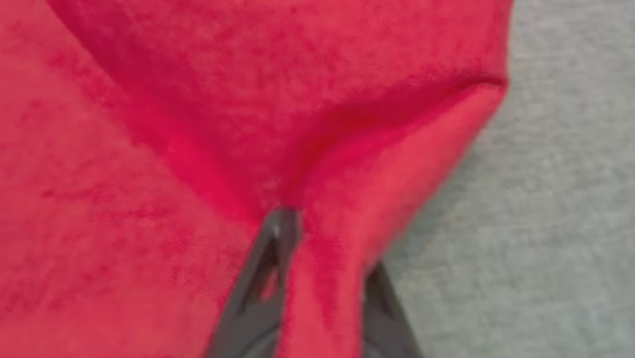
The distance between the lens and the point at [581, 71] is 125 mm.
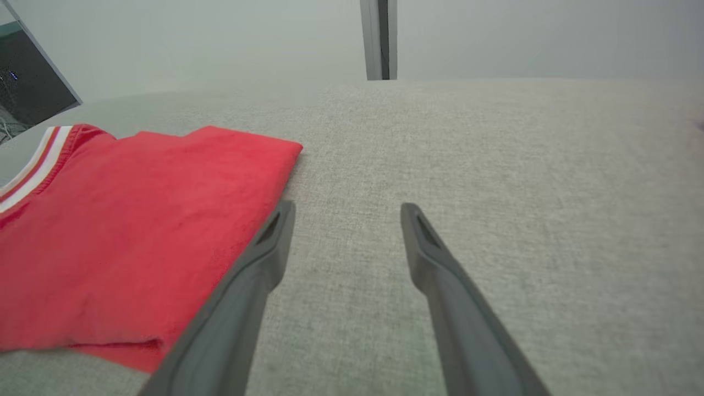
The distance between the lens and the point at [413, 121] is 234 mm.
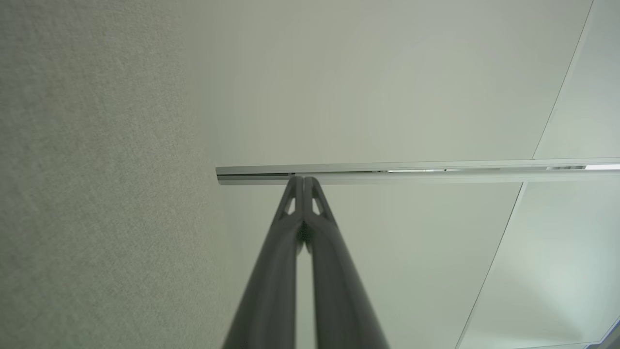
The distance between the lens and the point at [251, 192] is 735 mm.
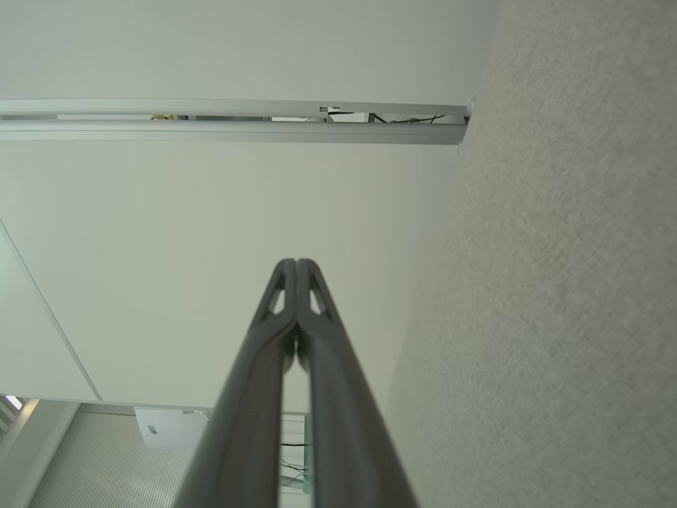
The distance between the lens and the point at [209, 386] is 1108 mm.
